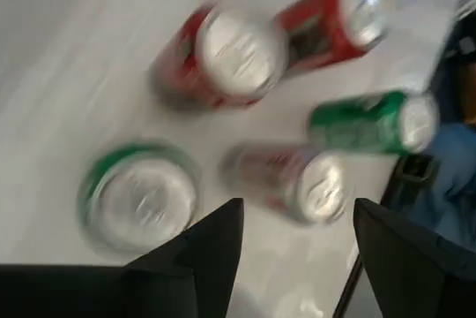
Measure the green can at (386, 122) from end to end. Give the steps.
Real size ≈ 13.6 cm
Endpoints: (308, 122), (438, 122)
Size in pixels = 438 − 308 = 130 px
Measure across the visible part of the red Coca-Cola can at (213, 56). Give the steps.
Real size ≈ 6.1 cm
Endpoints: (180, 29), (262, 96)
Size in pixels = √((262 − 180)² + (96 − 29)²) = 106 px
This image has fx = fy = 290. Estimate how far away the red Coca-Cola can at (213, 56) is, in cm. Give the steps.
Depth = focal length × real size / size in pixels = 290 × 6.1 / 106 = 16.7 cm
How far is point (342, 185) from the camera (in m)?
0.218
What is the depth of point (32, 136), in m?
0.215
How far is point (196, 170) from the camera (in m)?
0.286
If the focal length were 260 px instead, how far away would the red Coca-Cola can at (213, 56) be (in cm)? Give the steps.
Depth = focal length × real size / size in pixels = 260 × 6.1 / 106 = 15.0 cm
